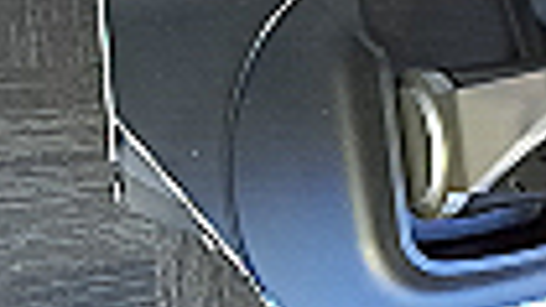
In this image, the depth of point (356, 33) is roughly 16.7 inches.
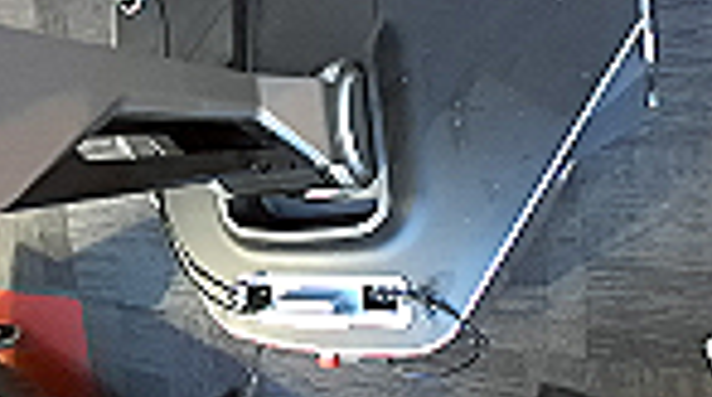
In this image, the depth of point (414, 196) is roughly 17.2 inches.
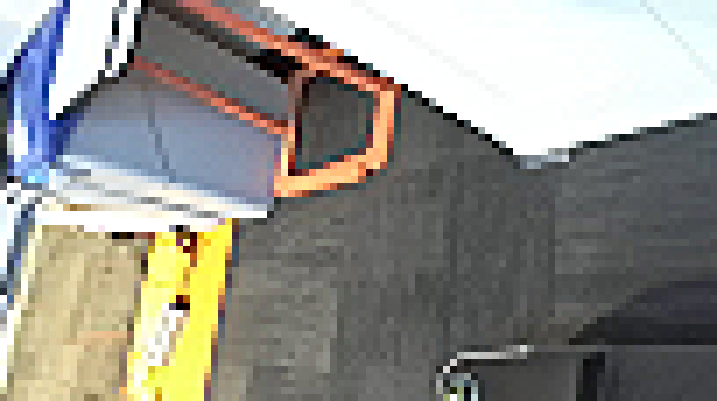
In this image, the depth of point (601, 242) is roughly 40.3 inches.
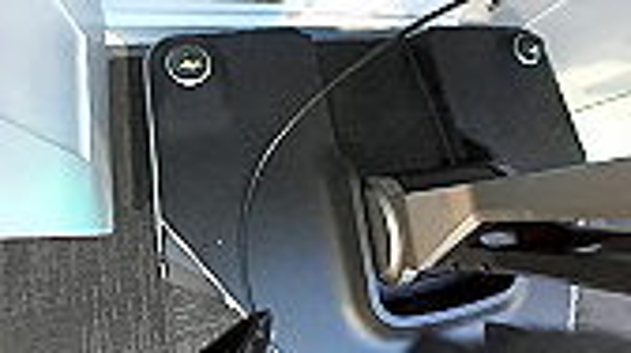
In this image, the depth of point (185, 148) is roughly 15.7 inches.
